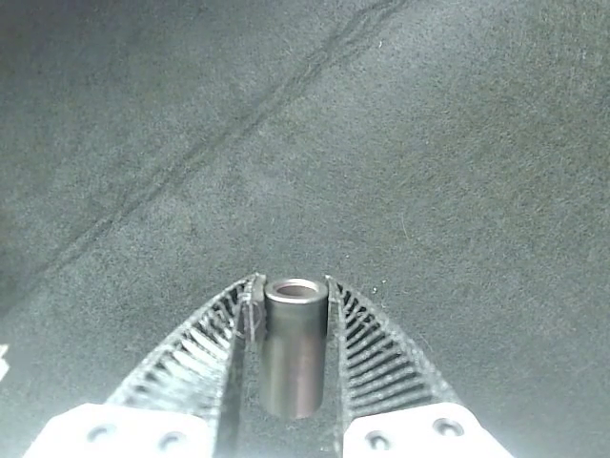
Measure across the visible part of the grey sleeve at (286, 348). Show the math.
True size ≈ 2.0 cm
Edges: (257, 347), (325, 350)
Size in pixels = √((325 - 257)² + (350 - 347)²) = 68 px
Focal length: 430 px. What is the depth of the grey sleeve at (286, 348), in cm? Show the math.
Depth = focal length · true size / size in pixels = 430 · 2.0 / 68 = 12.6 cm
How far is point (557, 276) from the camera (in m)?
0.183
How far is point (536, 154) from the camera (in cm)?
19.2
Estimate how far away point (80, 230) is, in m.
0.235
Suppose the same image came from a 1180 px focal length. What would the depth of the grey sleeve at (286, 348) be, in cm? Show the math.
Depth = focal length · true size / size in pixels = 1180 · 2.0 / 68 = 34.7 cm
